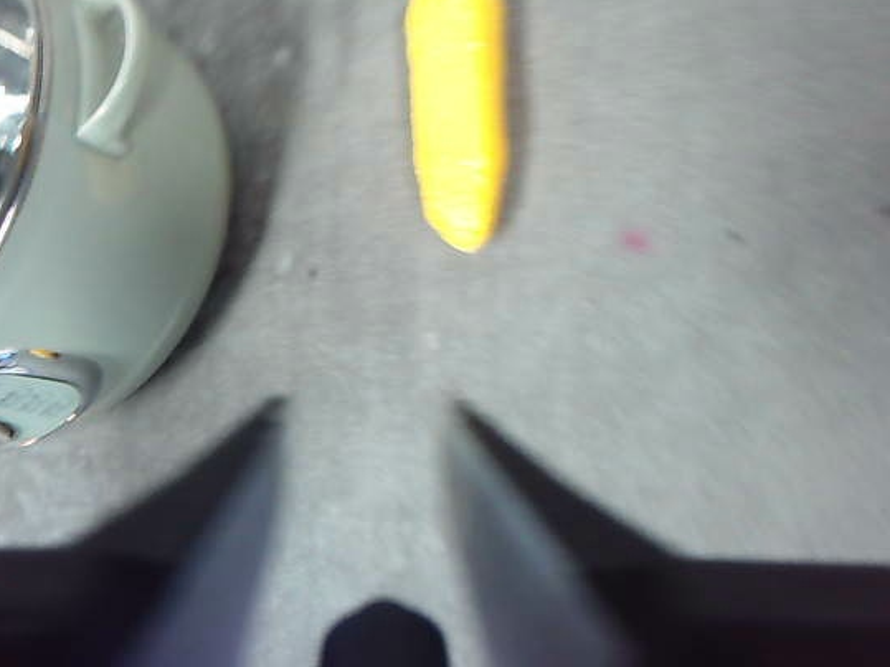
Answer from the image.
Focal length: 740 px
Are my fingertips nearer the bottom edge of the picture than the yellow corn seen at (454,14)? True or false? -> true
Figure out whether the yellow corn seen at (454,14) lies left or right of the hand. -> right
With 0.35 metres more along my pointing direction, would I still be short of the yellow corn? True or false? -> false
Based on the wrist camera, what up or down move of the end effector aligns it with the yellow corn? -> 0.057 metres up
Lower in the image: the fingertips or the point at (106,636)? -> the point at (106,636)
